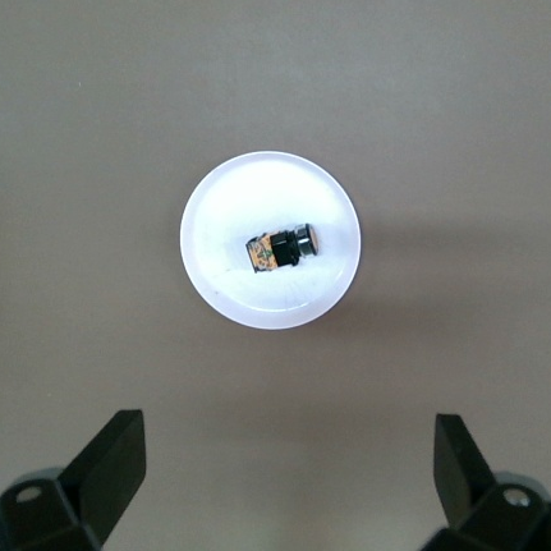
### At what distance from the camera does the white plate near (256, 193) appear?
Around 510 mm.

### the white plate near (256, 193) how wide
Approximately 185 mm.

